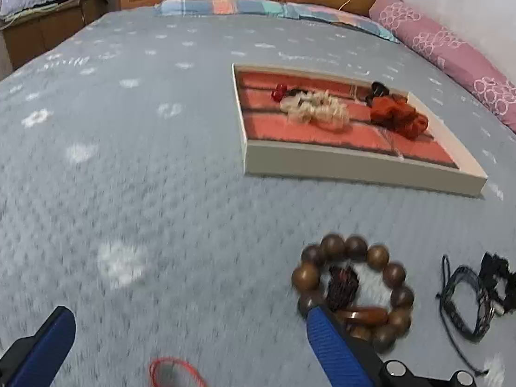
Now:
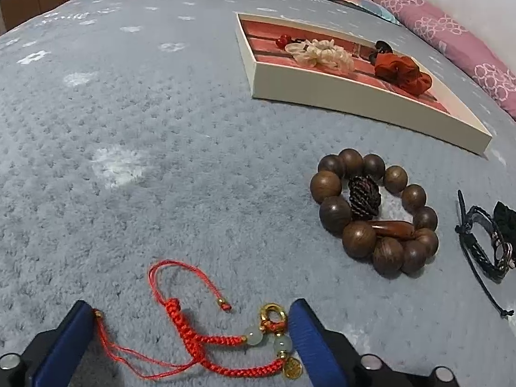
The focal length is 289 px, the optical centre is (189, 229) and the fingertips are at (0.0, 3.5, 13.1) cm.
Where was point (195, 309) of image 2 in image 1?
out of view
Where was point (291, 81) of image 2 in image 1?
[281, 157]
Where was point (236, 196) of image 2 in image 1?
[223, 295]
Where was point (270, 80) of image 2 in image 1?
[261, 159]
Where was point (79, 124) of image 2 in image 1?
[83, 215]
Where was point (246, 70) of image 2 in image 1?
[240, 139]
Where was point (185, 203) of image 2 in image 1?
[179, 304]
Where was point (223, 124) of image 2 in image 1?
[215, 213]
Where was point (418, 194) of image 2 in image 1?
[397, 273]
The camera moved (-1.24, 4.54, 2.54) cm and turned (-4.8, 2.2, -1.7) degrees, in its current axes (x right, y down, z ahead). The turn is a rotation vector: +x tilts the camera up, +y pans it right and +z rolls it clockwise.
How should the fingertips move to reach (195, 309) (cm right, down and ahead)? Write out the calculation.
In image 1: out of view, so can't triangulate
Depth ≈ 11.9 cm
Right of the camera = (x - centre x) · depth / focal length = (195 - 189) · 11.9 / 289 = 0.2 cm
Down from the camera = (y - centre y) · depth / focal length = (309 - 229) · 11.9 / 289 = 3.3 cm
From the fingertips = (right, down, depth) - fingertips = (0.2, 3.3, 11.9) - (0.0, 3.5, 13.1) = (0.2, -0.2, -1.2) cm
Would the fingertips close on that exact spot? yes
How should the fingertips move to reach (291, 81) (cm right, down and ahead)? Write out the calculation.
In image 1: (281, 157)
Lens distortion: too large to triangulate
Depth ≈ 21.2 cm
Right of the camera ≈ 8.7 cm
Down from the camera ≈ -12.6 cm
From the fingertips = (right, down, depth) - fingertips = (8.7, -12.6, 21.2) - (0.0, 3.5, 13.1) = (8.7, -16.1, 8.1) cm
Would the fingertips close on that exact spot? no
